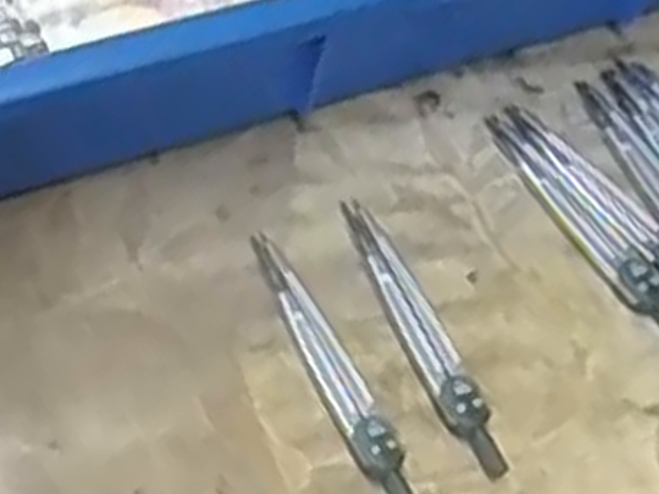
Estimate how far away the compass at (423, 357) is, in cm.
44.7
